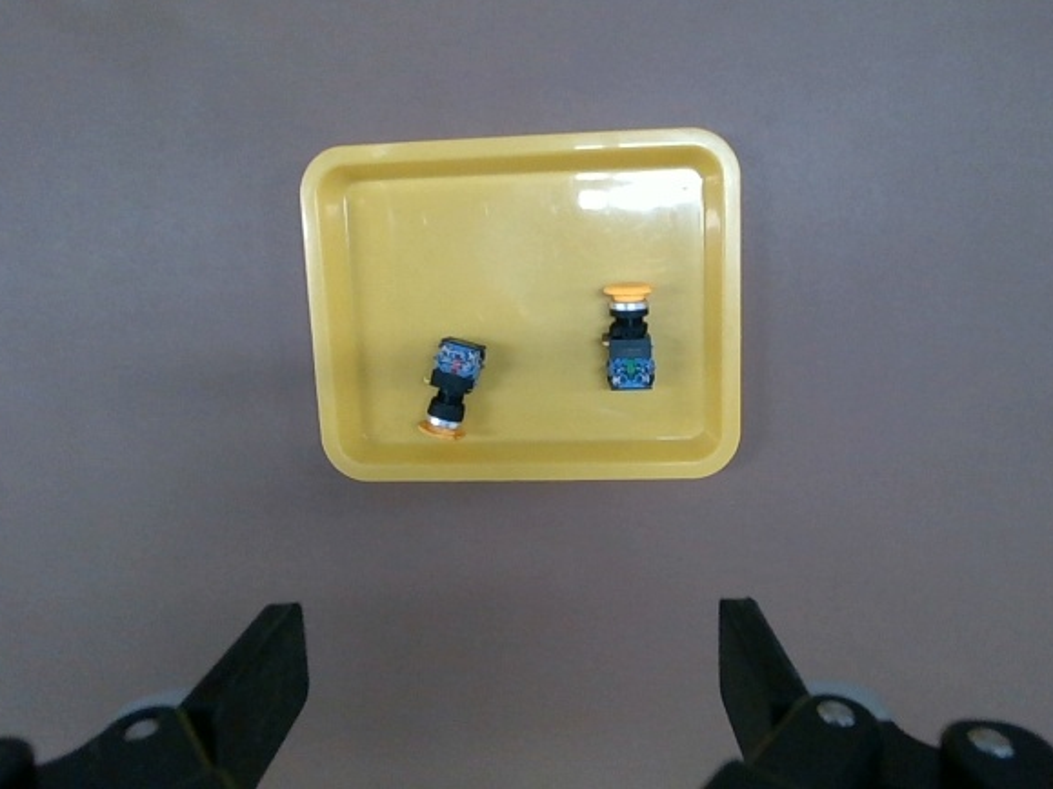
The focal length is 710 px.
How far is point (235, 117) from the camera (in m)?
0.562
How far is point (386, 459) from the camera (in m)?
0.577
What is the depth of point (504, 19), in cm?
53.0
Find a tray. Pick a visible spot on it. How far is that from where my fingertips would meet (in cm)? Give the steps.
Where the fingertips would meet: pixel (512, 611), depth ~ 16.4 cm
Tray: pixel (491, 242), depth ~ 55.8 cm
Forward = object depth - fingertip depth = 55.8 - 16.4 = 39.4 cm
Right of the fingertips ~ -4.2 cm
Down from the fingertips ~ -14.9 cm
Distance = sqrt(forward**2 + right**2 + down**2) = sqrt(39.4**2 + (-4.2)**2 + (-14.9)**2) = 42.3 cm
